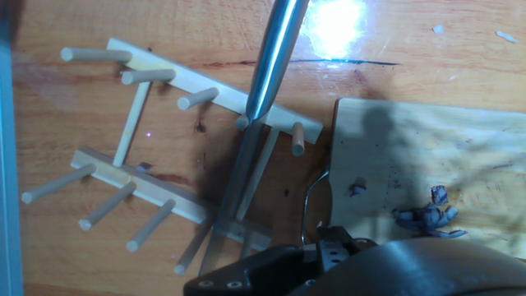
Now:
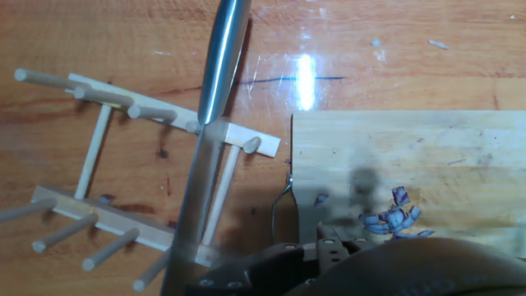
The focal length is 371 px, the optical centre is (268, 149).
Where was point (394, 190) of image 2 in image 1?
[433, 189]
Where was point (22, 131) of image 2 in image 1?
[61, 93]
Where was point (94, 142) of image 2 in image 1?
[133, 111]
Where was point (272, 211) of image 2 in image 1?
[305, 194]
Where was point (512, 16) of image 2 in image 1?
out of view
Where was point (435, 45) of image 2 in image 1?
[502, 38]
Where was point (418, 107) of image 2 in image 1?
[473, 103]
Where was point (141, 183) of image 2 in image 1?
[178, 155]
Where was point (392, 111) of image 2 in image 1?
[445, 107]
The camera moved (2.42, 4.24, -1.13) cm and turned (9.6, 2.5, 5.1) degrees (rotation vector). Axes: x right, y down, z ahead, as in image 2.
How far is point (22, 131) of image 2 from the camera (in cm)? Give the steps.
Match in image 1: (61, 93)
Lens distortion: small
Without the rotation = (61, 93) rotated by (-9.6, -2.5, -5.1) degrees = (39, 175)
Disparity in y = 175 - 131 = 44 px
Pixels from centre = 175 - 149 = 26 px
Depth = (focal length · move down - pixels from centre · move ahead) / disparity = (371 · 4.24 - 26 · (-1.13)) / 44 = (1573.04 - (-29.38)) / 44 = 1602.42 / 44 = 36.4 cm
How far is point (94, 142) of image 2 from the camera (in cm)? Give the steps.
Match in image 1: (133, 111)
Lens distortion: small
Without the rotation = (133, 111) rotated by (-9.6, -2.5, -5.1) degrees = (114, 186)
Disparity in y = 186 - 142 = 44 px
Pixels from centre = 186 - 149 = 37 px
Depth = (focal length · move down - pixels from centre · move ahead) / disparity = (371 · 4.24 - 37 · (-1.13)) / 44 = (1573.04 - (-41.81)) / 44 = 1614.85 / 44 = 36.7 cm
